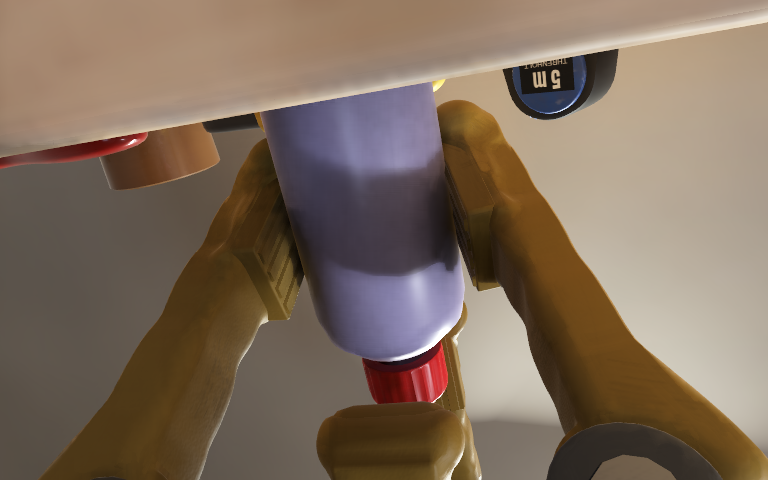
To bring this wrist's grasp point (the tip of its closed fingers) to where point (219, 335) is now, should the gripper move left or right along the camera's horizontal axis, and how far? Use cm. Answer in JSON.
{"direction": "left", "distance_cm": 2.8}

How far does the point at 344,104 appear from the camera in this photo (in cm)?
9.3

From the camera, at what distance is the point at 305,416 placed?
1.01m

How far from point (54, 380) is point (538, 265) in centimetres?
151.0

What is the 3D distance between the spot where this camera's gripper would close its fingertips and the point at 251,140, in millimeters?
711

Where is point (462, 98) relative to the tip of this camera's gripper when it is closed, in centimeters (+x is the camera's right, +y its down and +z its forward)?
(10.2, -16.2, 52.8)

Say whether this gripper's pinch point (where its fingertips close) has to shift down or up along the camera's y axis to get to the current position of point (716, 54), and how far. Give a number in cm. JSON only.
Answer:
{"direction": "up", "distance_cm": 17.8}

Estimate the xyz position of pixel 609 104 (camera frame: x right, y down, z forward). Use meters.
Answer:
(0.261, -0.157, 0.605)

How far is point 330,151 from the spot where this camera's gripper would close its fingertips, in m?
0.04

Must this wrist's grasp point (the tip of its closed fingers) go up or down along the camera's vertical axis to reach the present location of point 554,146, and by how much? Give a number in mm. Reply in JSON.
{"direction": "up", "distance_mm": 98}

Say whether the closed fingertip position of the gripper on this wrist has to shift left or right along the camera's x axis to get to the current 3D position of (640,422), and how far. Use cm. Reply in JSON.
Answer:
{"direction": "right", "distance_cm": 3.3}

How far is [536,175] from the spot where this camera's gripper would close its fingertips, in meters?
0.57

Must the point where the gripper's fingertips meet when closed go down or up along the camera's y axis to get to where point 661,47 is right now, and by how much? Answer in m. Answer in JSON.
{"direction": "up", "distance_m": 0.190}

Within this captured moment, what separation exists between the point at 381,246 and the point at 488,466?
89.5cm

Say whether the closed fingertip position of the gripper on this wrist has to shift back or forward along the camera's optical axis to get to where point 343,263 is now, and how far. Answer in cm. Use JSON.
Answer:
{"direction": "back", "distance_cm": 2.9}

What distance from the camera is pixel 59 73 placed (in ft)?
0.20

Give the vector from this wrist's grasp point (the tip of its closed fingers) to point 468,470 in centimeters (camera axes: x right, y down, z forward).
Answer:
(3.3, 10.0, 5.1)

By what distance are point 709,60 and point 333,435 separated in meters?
0.61

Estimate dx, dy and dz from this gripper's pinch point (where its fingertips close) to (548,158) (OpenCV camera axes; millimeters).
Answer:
(208, -84, 519)

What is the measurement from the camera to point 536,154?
0.66 metres
